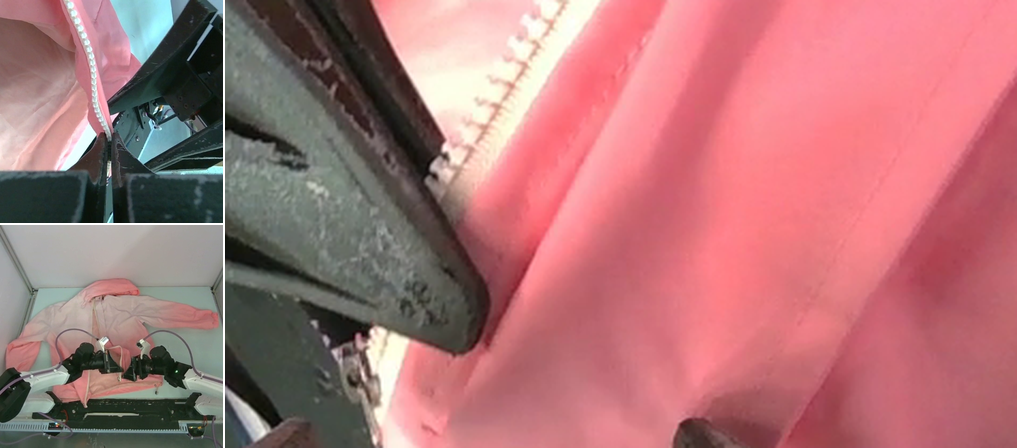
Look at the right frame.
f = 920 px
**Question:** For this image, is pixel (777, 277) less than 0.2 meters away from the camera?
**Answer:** yes

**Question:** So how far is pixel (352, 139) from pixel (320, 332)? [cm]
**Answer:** Looks like 20.6 centimeters.

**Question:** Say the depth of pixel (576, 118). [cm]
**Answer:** About 13.6 centimeters.

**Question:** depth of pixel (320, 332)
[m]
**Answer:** That's 0.309 meters.

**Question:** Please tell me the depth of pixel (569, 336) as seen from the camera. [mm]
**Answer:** About 140 millimeters from the camera.

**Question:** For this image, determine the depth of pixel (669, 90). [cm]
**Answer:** Close to 13.5 centimeters.

